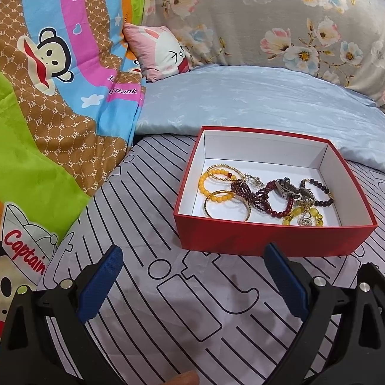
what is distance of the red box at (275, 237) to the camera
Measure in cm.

15.2cm

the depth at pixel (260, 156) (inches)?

11.6in

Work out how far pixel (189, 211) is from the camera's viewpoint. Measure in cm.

21.6cm

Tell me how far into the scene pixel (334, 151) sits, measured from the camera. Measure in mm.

224mm

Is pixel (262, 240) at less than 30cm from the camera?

Yep

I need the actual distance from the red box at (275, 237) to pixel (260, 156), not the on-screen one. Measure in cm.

18.1cm

